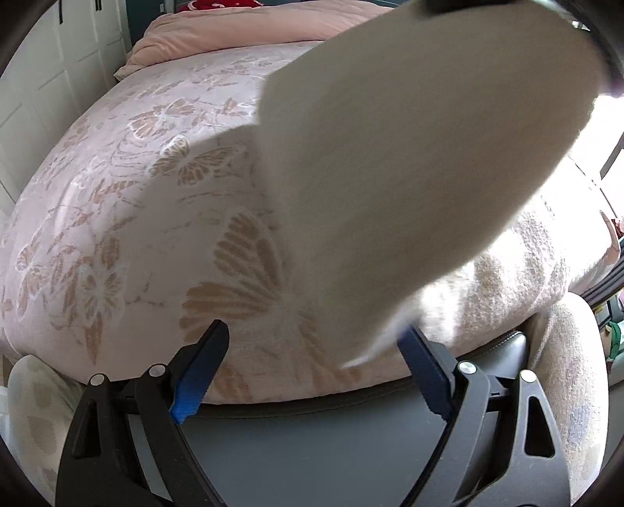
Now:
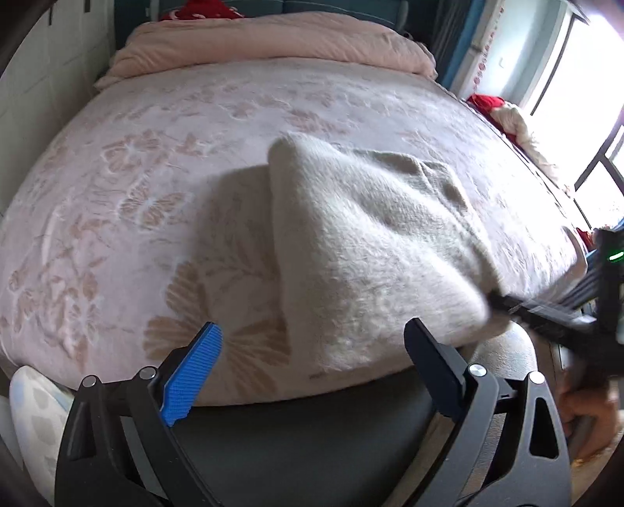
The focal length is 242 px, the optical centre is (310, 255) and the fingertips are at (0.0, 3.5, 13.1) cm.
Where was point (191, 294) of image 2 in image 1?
[249, 253]
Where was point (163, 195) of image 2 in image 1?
[205, 151]
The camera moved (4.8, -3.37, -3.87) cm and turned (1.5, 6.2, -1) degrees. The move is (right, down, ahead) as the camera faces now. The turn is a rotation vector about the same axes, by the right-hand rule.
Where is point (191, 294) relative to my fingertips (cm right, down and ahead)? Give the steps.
Match in image 1: (249, 253)
Lens distortion: too large to triangulate
Depth by eye ~ 19.7 cm
Right of the camera ~ -10.7 cm
Down from the camera ~ 3.5 cm
Offset = (right, down, depth) - fingertips = (-10.7, 3.5, 19.7) - (0.0, 3.5, 13.1) = (-10.7, 0.0, 6.6) cm
Between the fingers? no
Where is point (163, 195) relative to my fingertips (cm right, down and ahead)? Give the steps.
Match in image 1: (205, 151)
Lens distortion: too large to triangulate
Depth by eye ~ 25.2 cm
Right of the camera ~ -18.2 cm
Down from the camera ~ -7.4 cm
Offset = (right, down, depth) - fingertips = (-18.2, -7.4, 25.2) - (0.0, 3.5, 13.1) = (-18.2, -10.9, 12.1) cm
Between the fingers? no
